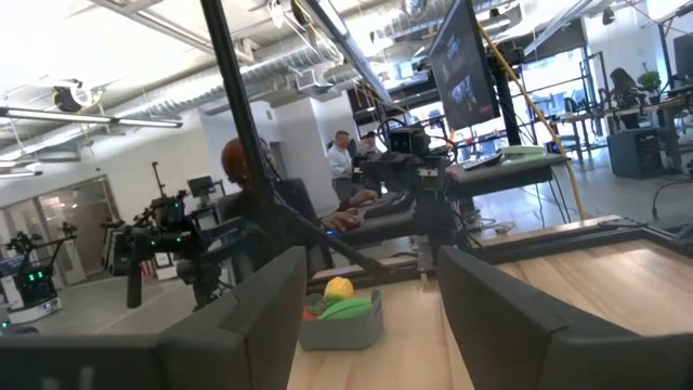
Give me the depth of pixel column 185, row 101. Use m.
=> 5.21 m.
What's the camera depth reading for pixel column 302, row 339, in m?
=> 0.57 m.
Estimate how far pixel column 126, row 51 lies from pixel column 258, row 187 in the physical scene. Use m.
=> 4.36 m.
